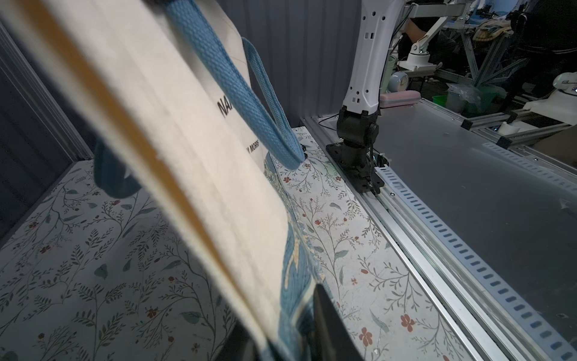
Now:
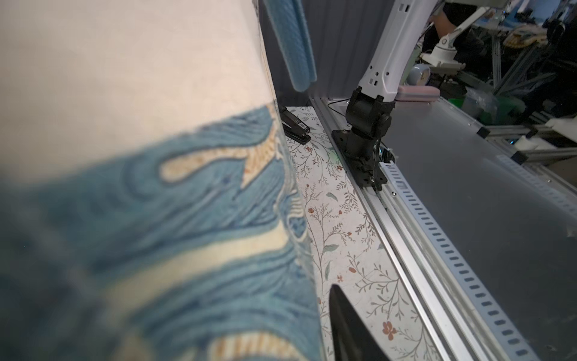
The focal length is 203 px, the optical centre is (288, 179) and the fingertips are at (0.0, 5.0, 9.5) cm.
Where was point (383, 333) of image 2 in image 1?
[403, 325]
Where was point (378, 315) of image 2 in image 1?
[395, 310]
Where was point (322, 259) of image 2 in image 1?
[334, 265]
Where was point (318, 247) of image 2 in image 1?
[329, 255]
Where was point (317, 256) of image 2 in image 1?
[330, 263]
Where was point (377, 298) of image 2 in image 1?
[391, 294]
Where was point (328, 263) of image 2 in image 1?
[341, 268]
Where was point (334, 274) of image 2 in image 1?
[348, 278]
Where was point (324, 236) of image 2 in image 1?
[333, 244]
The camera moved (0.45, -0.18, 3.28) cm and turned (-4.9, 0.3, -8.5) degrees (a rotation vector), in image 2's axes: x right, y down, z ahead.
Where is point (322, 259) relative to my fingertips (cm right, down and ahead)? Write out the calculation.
Match in image 1: (334, 265)
Lens distortion: small
With the camera's turn undone = (334, 265) rotated by (4.9, -0.3, 8.5) degrees = (320, 251)
Disparity in y = 251 - 259 = -8 px, too small to triangulate
Depth by eye: about 32.4 cm
Right of the camera: about 5.3 cm
Down from the camera: about 11.9 cm
From the fingertips = (right, down, depth) - fingertips = (5.3, 11.9, 32.4) - (0.0, 5.0, 9.5) = (5.3, 6.9, 22.9) cm
If I closed now, would that point be between the fingertips? no
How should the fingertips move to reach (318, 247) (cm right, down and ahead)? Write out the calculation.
Match in image 1: (329, 255)
Lens distortion: small
With the camera's turn undone = (329, 255) rotated by (4.9, -0.3, 8.5) degrees = (317, 241)
Disparity in y = 241 - 247 = -6 px, too small to triangulate
Depth by eye: about 33.8 cm
Right of the camera: about 5.0 cm
Down from the camera: about 10.6 cm
From the fingertips = (right, down, depth) - fingertips = (5.0, 10.6, 33.8) - (0.0, 5.0, 9.5) = (5.0, 5.6, 24.3) cm
If I closed now, would that point be between the fingertips? no
